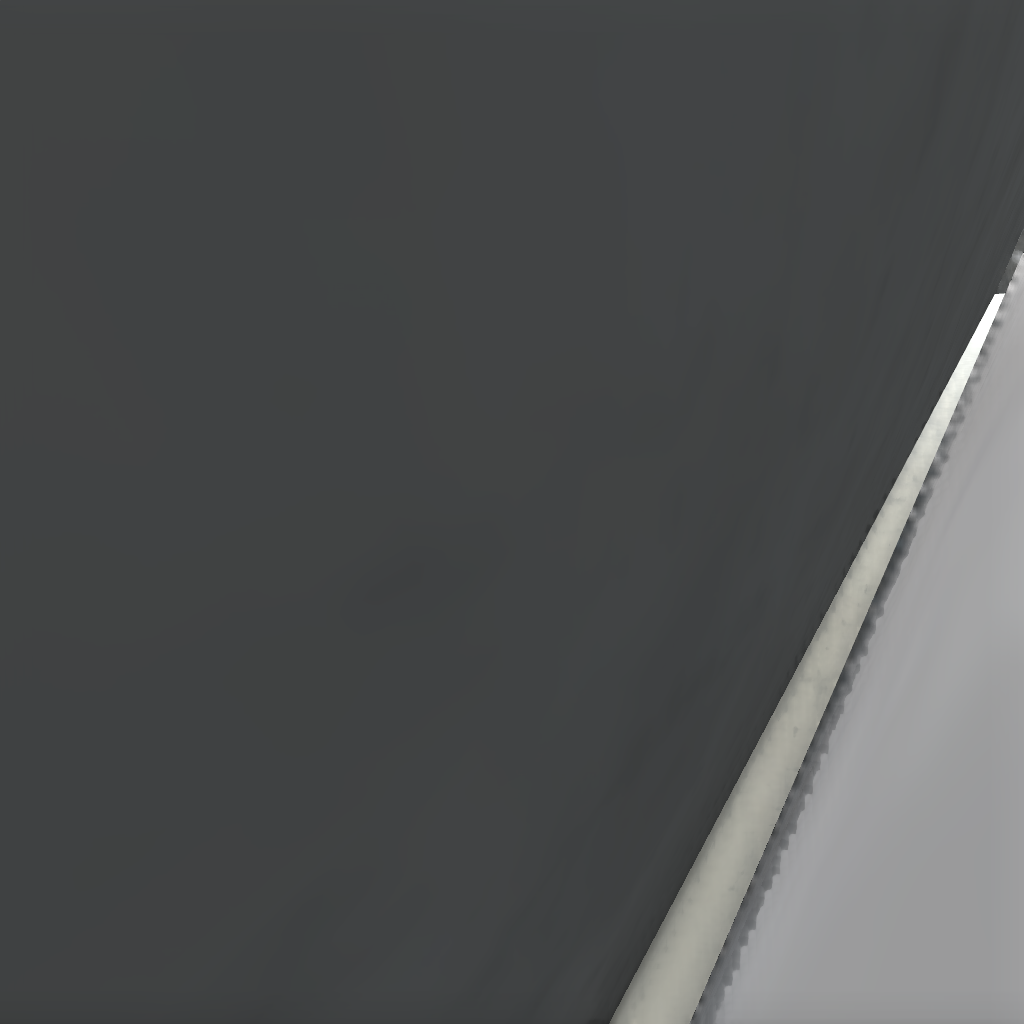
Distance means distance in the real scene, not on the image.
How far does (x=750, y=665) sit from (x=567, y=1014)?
18.58 inches

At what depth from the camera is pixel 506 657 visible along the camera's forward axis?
6.35 inches

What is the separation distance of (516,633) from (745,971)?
121 mm

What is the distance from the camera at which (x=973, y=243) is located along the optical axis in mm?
1033

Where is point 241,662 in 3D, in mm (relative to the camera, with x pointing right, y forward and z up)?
(-61, 91, -34)

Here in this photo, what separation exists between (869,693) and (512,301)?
153 millimetres

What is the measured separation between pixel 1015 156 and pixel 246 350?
2003mm

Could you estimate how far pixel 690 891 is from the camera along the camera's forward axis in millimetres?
876

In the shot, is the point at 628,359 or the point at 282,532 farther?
the point at 628,359

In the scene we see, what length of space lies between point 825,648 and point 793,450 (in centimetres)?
132.7

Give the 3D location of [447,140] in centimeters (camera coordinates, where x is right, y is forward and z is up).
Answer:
(-1.4, 8.7, 8.0)

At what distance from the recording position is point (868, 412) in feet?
2.144

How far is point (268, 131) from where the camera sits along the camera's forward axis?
0.221 ft

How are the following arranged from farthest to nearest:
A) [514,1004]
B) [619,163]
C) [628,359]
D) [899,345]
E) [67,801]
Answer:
[899,345]
[514,1004]
[628,359]
[619,163]
[67,801]

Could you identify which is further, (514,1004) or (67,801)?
(514,1004)

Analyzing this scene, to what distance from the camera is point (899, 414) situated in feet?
3.474

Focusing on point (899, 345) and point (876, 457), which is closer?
point (899, 345)

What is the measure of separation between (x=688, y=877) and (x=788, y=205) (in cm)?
121.2

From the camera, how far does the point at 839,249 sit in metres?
0.296

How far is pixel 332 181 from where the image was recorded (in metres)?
0.075

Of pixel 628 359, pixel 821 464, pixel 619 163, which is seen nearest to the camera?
pixel 619 163

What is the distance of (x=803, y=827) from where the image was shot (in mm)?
143

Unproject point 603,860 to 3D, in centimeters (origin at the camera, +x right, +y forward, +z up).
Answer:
(8.2, 36.1, -31.1)
